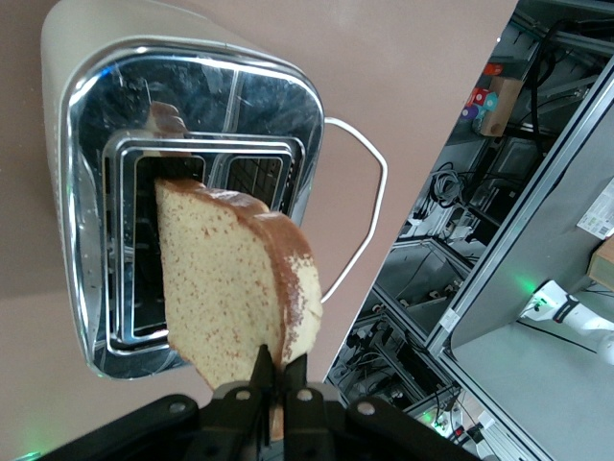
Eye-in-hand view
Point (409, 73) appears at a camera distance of 0.518 meters.
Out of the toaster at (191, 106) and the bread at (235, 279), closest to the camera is the bread.
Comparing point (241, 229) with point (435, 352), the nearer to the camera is point (241, 229).
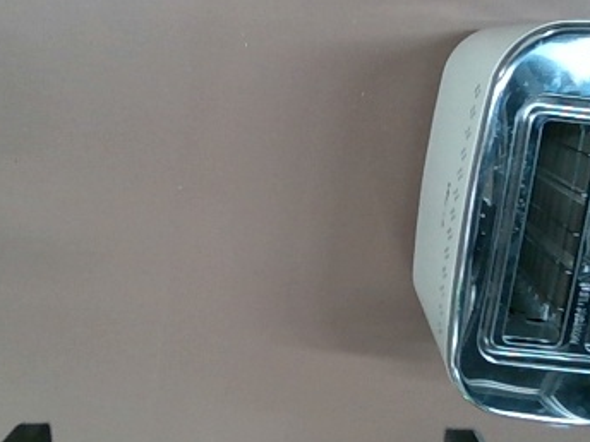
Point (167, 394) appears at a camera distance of 0.636 meters.
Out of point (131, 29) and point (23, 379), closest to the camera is point (131, 29).
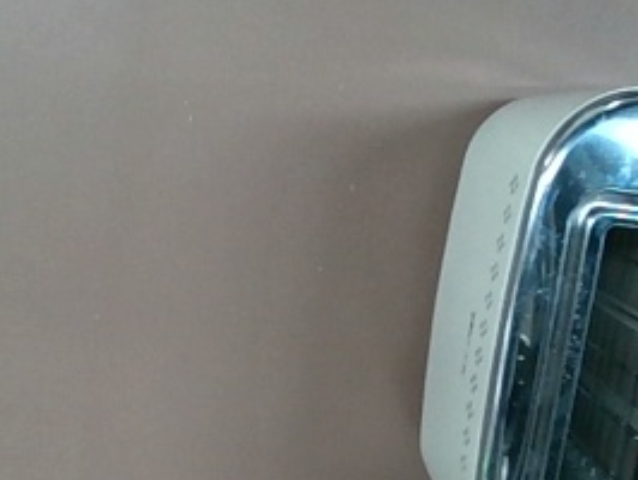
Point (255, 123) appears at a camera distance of 0.563 meters.
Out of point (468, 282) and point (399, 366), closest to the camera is point (468, 282).
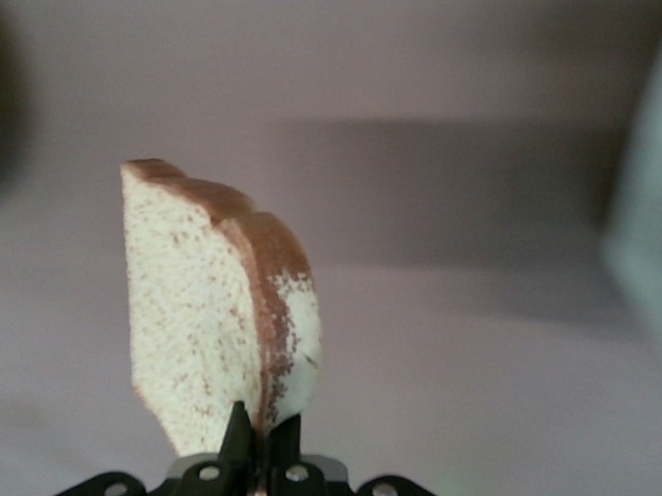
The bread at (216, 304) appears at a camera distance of 0.149 meters.
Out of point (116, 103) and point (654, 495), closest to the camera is point (116, 103).
